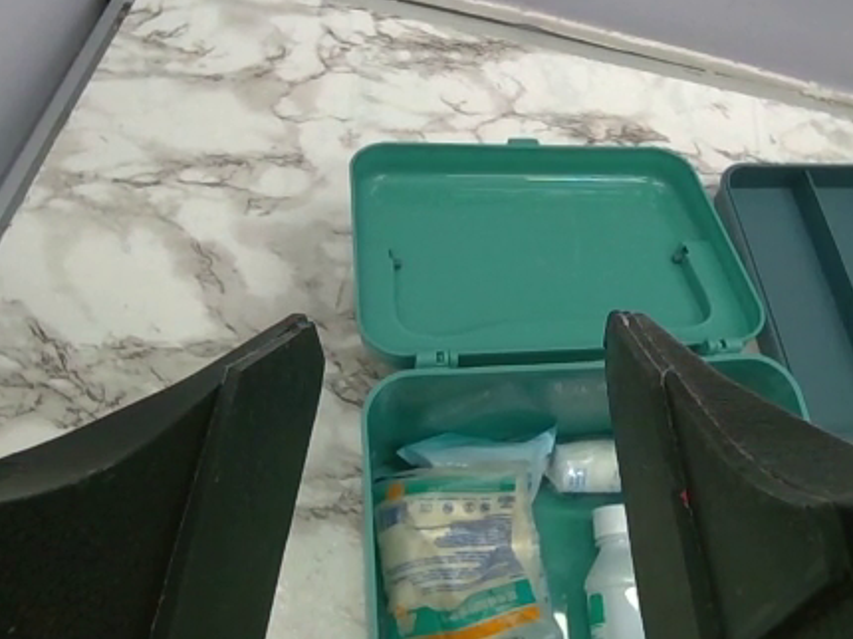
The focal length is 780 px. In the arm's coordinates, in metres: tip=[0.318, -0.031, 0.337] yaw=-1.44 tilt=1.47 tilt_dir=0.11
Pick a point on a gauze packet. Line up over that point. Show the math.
Gauze packet: at (455, 560)
Where the gripper would land: (380, 591)
Error right in the image ≈ 0.034 m
Error up in the image ≈ 0.011 m
Image right, in the arm's axes = (cos(yaw), sin(yaw)) = (cos(-1.44), sin(-1.44)) = (0.130, -0.991)
Image up, in the arm's axes = (-sin(yaw), cos(yaw)) = (0.991, 0.130)
Move = error right · image right + error up · image up = 0.034 · (0.130, -0.991) + 0.011 · (0.991, 0.130) = (0.015, -0.032) m
Goal = tip + move = (0.318, -0.031) + (0.015, -0.032) = (0.333, -0.063) m
Length of the move = √(0.015² + (-0.032)²) = 0.035 m
Lined up before moving (within 0.02 m)? 0.035 ≥ 0.02, so no
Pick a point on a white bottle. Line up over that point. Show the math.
White bottle: at (611, 602)
Where the gripper would land: (380, 591)
Error right in the image ≈ 0.117 m
Error up in the image ≈ -0.003 m
Image right, in the arm's axes = (cos(yaw), sin(yaw)) = (cos(-1.44), sin(-1.44)) = (0.130, -0.991)
Image up, in the arm's axes = (-sin(yaw), cos(yaw)) = (0.991, 0.130)
Move = error right · image right + error up · image up = 0.117 · (0.130, -0.991) + (-0.003) · (0.991, 0.130) = (0.012, -0.116) m
Goal = tip + move = (0.318, -0.031) + (0.012, -0.116) = (0.330, -0.147) m
Length of the move = √(0.012² + (-0.116)²) = 0.117 m
Lined up before moving (within 0.02 m)? 0.117 ≥ 0.02, so no
